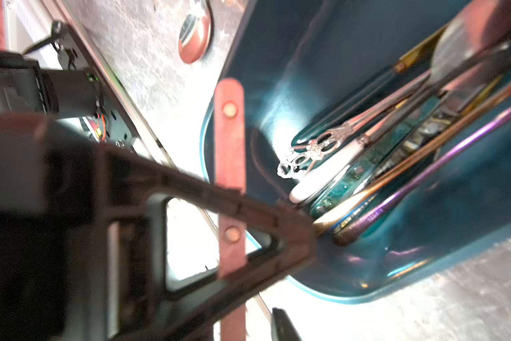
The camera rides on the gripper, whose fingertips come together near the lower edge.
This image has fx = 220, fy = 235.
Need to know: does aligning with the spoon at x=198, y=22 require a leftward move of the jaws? yes
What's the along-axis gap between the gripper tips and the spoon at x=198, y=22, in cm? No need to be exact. 19cm
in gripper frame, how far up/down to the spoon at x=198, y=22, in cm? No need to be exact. up 13cm
